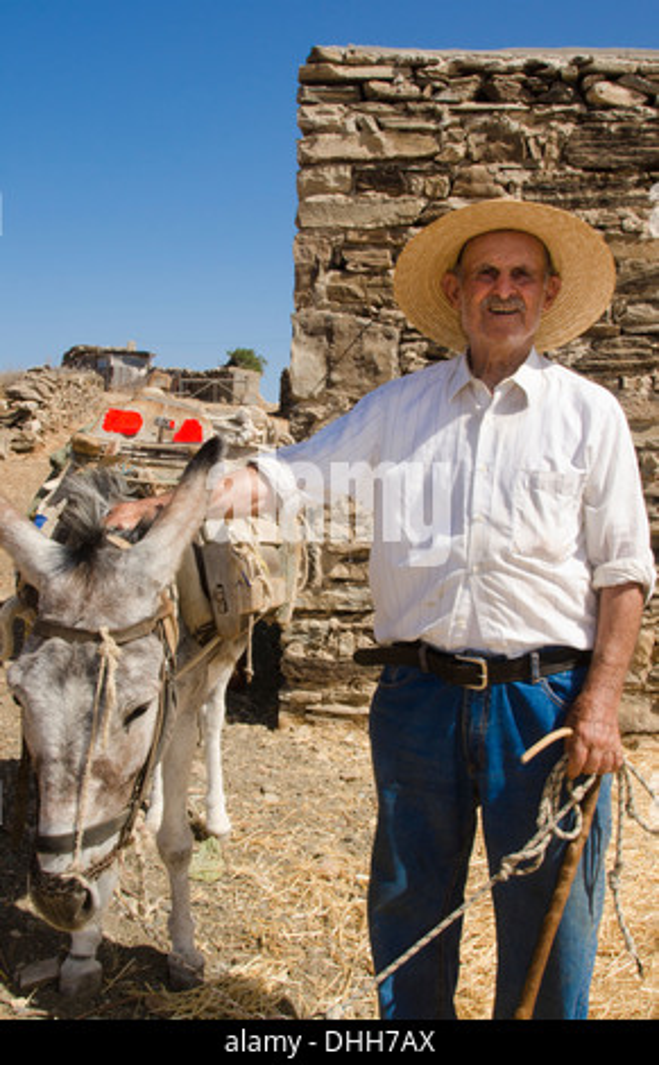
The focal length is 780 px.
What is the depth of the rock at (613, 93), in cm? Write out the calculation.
Edge pixels: (586, 92), (647, 97)
Actual size: about 38.7 cm
Size in the image = sqrt((647 - 586)^2 + (97 - 92)^2) = 61 px
Depth = focal length * actual size / size in the image = 780 * 38.7 / 61 = 494.9 cm
